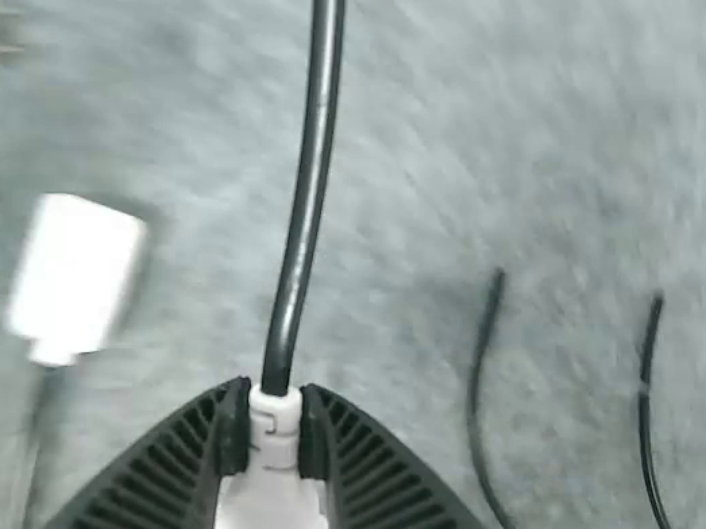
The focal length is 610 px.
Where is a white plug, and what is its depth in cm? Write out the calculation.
Position in the image: (78, 262)
Opposite edges: (44, 363), (97, 204)
Size in pixels = sqrt((97 - 44)^2 + (363 - 204)^2) = 168 px
Actual size: about 6.2 cm
Distance from the camera = focal length * actual size / size in pixels = 610 * 6.2 / 168 = 22.5 cm
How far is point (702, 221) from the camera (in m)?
0.25
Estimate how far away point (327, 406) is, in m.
0.12
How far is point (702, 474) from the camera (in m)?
0.25
